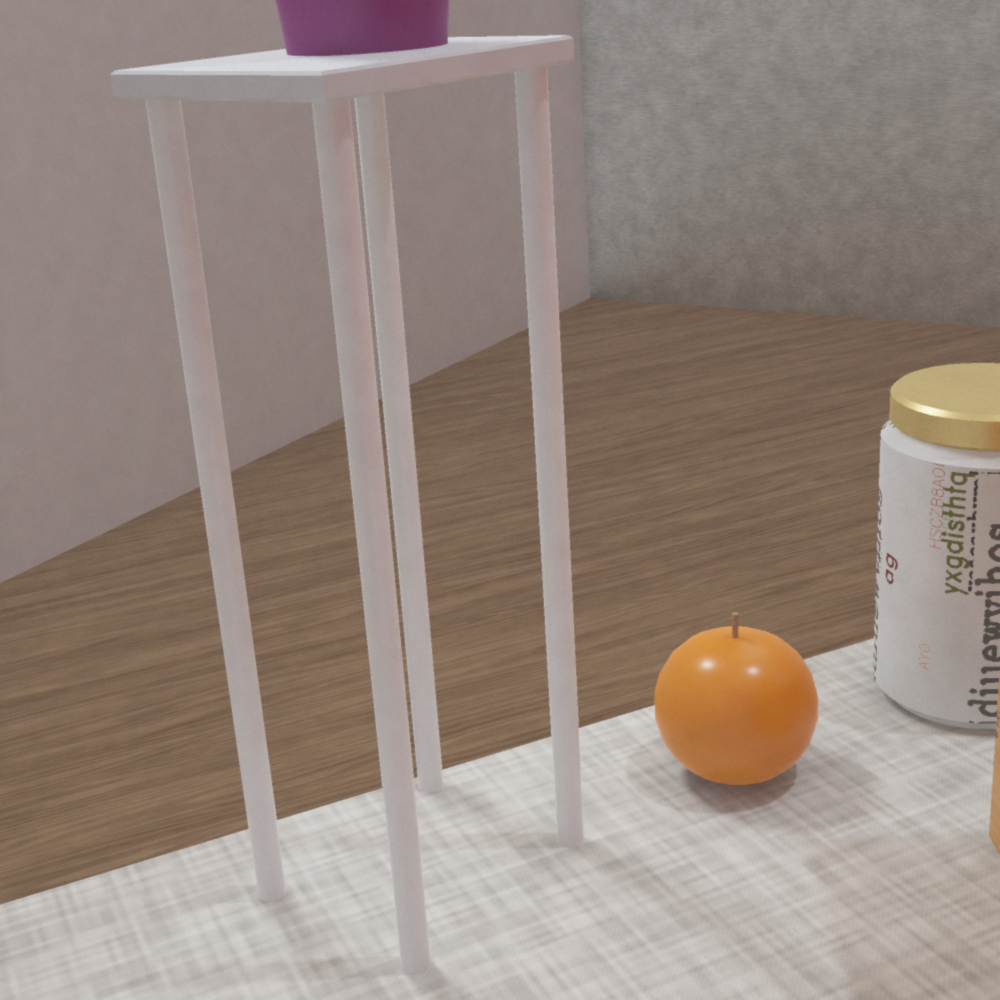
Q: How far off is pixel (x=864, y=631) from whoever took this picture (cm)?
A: 228.7 cm.
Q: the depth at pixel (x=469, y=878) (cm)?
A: 53.7 cm.
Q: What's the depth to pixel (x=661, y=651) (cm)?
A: 226.5 cm.
